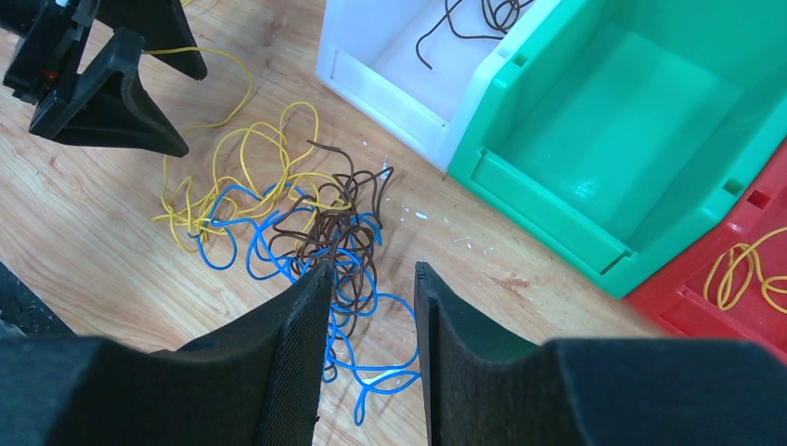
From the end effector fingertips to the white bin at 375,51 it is 0.213 m.
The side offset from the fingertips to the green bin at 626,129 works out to 0.164 m right.
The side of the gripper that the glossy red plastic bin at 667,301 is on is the right.
